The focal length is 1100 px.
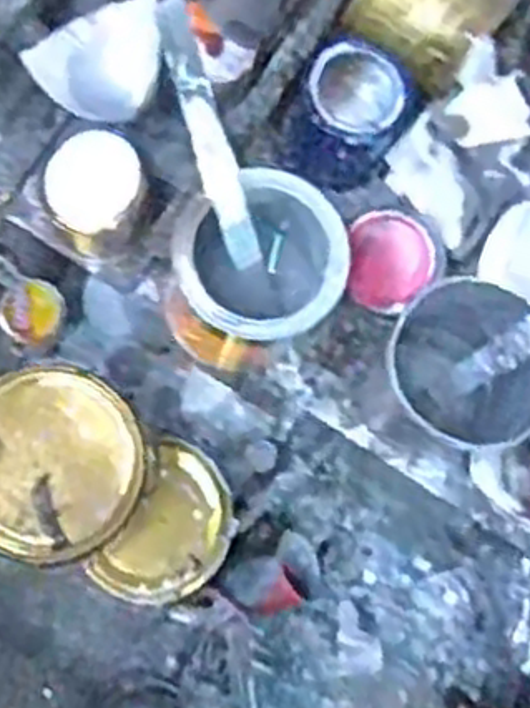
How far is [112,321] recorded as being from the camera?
133.4 cm

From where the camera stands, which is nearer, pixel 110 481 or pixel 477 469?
pixel 477 469

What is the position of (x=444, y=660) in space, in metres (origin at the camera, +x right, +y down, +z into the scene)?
(0.205, 0.349, 1.314)

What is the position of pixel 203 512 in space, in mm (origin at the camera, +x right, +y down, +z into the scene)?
(-62, 157, 1121)

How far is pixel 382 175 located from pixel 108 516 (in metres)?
0.359

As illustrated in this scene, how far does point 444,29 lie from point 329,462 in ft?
2.240

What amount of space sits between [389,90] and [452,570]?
73.9 cm

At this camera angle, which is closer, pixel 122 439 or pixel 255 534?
pixel 122 439

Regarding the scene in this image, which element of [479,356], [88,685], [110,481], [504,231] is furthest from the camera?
[88,685]

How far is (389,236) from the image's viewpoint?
745 millimetres

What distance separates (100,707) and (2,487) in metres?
0.455

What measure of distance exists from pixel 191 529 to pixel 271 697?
0.937ft

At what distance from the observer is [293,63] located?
0.768 meters

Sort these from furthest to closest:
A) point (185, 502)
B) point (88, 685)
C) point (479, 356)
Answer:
point (88, 685) > point (185, 502) > point (479, 356)

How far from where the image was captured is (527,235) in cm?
77.4

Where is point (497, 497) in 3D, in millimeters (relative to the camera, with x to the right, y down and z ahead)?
(162, 99, 793)

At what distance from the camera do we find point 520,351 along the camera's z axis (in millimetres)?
685

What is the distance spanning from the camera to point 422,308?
2.340 feet

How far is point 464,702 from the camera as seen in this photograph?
1.299 meters

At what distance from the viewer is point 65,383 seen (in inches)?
36.36

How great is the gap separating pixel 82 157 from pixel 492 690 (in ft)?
2.748

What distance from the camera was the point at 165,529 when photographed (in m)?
1.122
